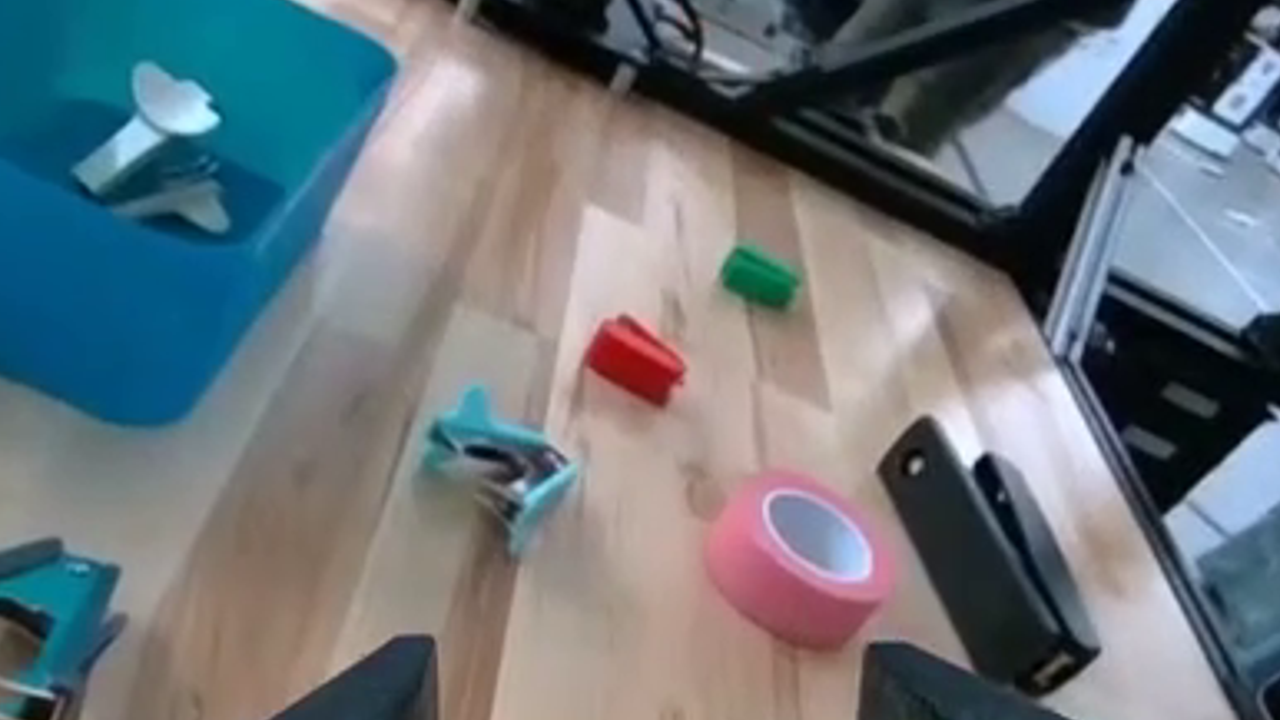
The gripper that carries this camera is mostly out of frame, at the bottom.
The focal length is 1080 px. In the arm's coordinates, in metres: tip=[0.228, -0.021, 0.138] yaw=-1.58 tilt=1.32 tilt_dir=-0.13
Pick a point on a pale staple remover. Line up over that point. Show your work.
Pale staple remover: pixel (157, 134)
Where the gripper would land: below the image
Offset right in the image ≈ -0.122 m
Offset up in the image ≈ 0.290 m
Image right, in the arm's axes = (cos(yaw), sin(yaw)) = (cos(-1.58), sin(-1.58)) = (-0.009, -1.000)
Image up, in the arm's axes = (-sin(yaw), cos(yaw)) = (1.000, -0.009)
Move = offset right * image right + offset up * image up = -0.122 * (-0.009, -1.000) + 0.290 * (1.000, -0.009) = (0.291, 0.119) m
Goal = tip + move = (0.228, -0.021) + (0.291, 0.119) = (0.519, 0.098) m
Length of the move = sqrt(0.291^2 + 0.119^2) = 0.314 m
Lined up to begin with (within 0.02 m)? 0.314 >= 0.02, so no
